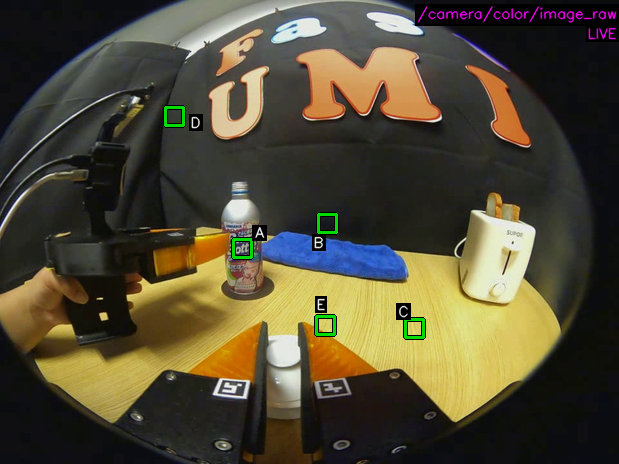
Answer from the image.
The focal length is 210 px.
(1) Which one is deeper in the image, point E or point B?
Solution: Point B is further away.
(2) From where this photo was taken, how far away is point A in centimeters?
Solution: Somewhere near 27.0 centimeters.
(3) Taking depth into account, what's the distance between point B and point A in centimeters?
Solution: Looks like 31.8 centimeters.
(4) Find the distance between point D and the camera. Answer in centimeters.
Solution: Roughly 68.3 centimeters from the viewpoint.
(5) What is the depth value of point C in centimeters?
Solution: 21.4 centimeters.
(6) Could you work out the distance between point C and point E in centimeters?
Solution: It's about 11.9 centimeters.
